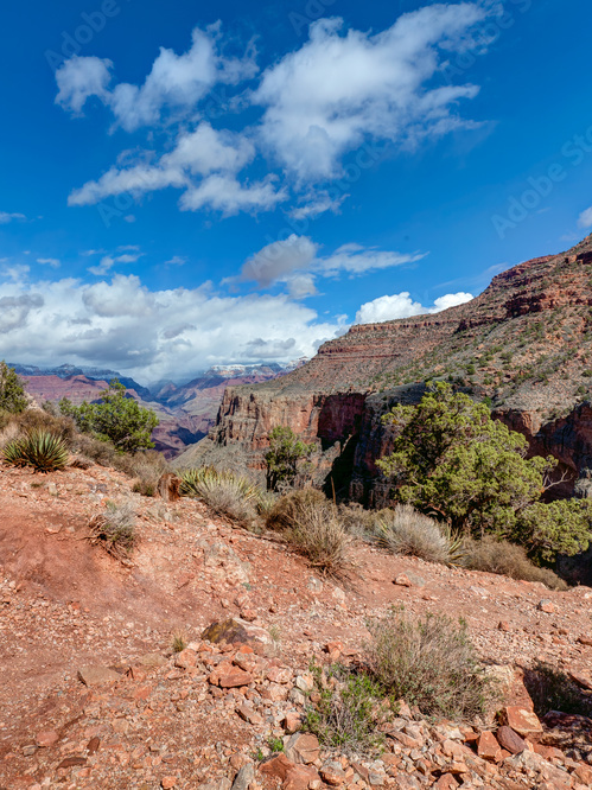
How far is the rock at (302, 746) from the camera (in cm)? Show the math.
Opposite edges: (284, 748), (320, 748)
Actual size ≈ 27.0 cm
Size in the image = 320 - 284 = 36 px
Focal length ≈ 430 px
Distance = focal length × actual size / size in the image = 430 × 27.0 / 36 = 322.5 cm
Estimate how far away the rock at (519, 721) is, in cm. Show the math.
Opposite edges: (502, 708), (542, 733)
Actual size ≈ 39.9 cm
Size in the image = √((542 - 502)² + (733 - 708)²) = 47 px
Distance = focal length × actual size / size in the image = 430 × 39.9 / 47 = 365.0 cm
